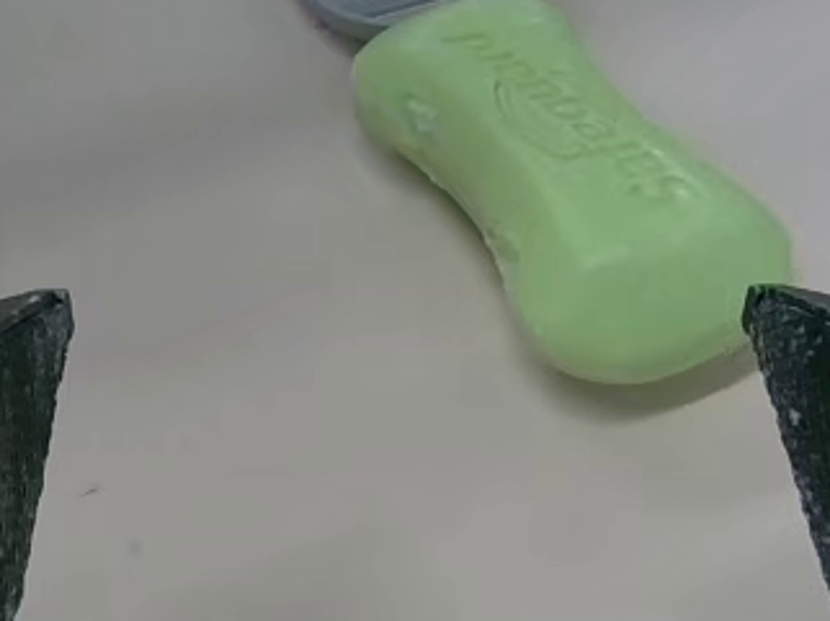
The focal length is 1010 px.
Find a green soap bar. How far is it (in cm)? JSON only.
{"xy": [630, 248], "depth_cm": 15.9}
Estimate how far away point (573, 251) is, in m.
0.162
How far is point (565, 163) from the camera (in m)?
0.171
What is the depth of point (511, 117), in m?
0.178
